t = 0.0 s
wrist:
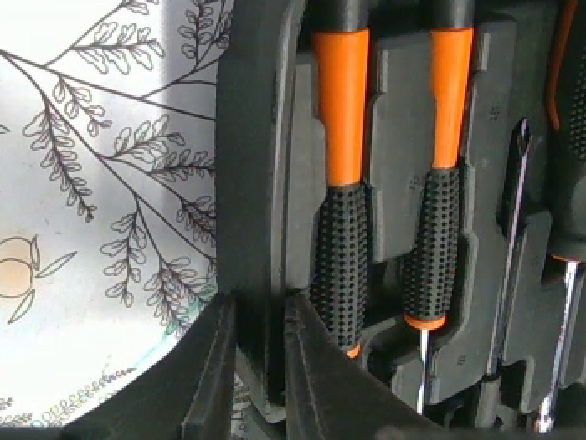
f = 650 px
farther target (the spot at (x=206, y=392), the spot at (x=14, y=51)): spot at (x=14, y=51)
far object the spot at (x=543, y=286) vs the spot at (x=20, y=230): spot at (x=543, y=286)
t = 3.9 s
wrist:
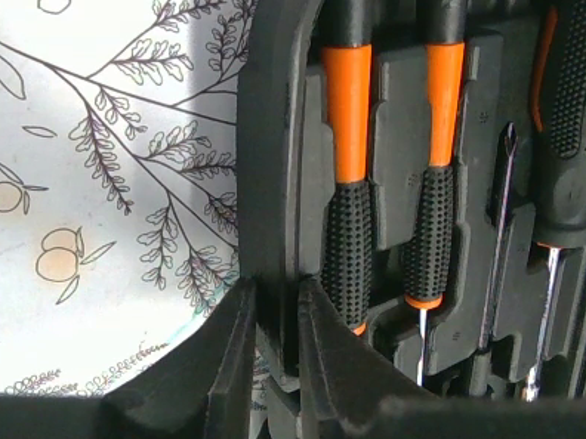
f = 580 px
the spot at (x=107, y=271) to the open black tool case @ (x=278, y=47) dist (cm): 6.7
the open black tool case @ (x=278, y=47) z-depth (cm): 11.6
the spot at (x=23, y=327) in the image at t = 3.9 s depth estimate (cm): 13.2
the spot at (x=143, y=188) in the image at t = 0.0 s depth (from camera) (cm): 13.9
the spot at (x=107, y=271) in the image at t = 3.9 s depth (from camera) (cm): 13.9
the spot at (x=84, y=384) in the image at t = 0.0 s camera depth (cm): 14.8
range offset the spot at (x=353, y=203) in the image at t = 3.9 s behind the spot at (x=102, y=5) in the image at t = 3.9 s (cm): 2.2
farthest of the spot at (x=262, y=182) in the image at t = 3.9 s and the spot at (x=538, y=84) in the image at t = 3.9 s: spot at (x=538, y=84) in the image at t = 3.9 s
